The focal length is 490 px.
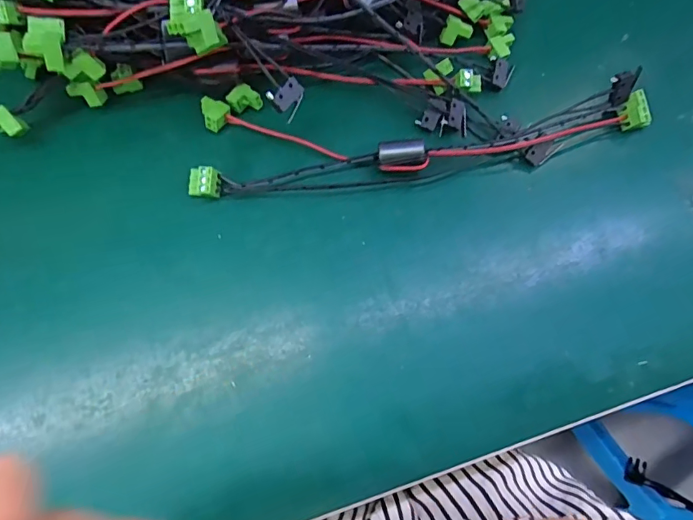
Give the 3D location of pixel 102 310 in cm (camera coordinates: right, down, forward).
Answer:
(-13.9, 2.9, 28.1)

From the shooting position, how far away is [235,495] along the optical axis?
25.1 cm

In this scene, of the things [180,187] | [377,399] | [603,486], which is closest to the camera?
[377,399]

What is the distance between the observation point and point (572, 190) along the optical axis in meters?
0.31

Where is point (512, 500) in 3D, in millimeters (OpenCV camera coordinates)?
(142, 206, 422)

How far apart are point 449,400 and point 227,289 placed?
0.14 m

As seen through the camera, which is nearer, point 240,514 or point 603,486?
point 240,514

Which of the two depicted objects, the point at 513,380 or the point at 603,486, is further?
the point at 603,486

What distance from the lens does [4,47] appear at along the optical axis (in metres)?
0.26

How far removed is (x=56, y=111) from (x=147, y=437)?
21.0 centimetres

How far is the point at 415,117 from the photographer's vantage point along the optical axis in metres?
0.32

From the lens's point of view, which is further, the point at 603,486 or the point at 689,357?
the point at 603,486

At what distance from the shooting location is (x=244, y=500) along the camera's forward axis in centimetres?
25.0

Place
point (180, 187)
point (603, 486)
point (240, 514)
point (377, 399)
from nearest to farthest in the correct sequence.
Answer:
point (240, 514) → point (377, 399) → point (180, 187) → point (603, 486)

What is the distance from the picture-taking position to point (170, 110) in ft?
1.04

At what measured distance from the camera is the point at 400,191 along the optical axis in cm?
30.9

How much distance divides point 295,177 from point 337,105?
60 mm

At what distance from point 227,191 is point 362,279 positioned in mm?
97

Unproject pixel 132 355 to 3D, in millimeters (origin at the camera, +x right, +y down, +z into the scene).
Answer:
(-119, 53, 273)

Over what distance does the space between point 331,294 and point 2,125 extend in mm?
213

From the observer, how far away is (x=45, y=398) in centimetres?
26.4

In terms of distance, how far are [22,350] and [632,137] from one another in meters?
0.40

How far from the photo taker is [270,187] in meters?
0.30
